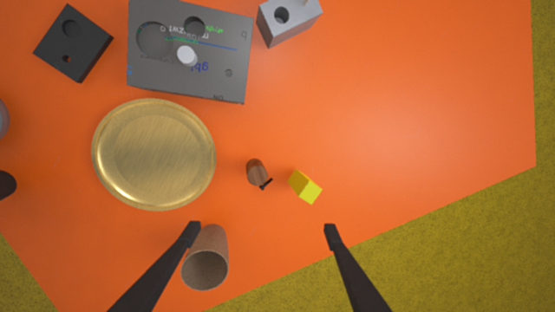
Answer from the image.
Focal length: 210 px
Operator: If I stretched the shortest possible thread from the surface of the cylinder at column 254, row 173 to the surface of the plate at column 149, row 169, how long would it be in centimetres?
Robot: 4.1 cm
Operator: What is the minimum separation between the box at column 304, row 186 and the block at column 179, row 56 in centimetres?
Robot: 11.9 cm
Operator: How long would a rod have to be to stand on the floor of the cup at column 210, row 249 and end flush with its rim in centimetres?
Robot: 7.1 cm
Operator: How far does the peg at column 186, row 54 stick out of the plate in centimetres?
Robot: 1.5 cm
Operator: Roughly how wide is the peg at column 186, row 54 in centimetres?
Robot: 1.7 cm
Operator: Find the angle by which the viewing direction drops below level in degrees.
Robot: 75 degrees
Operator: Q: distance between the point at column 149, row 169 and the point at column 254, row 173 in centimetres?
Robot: 14.3 cm
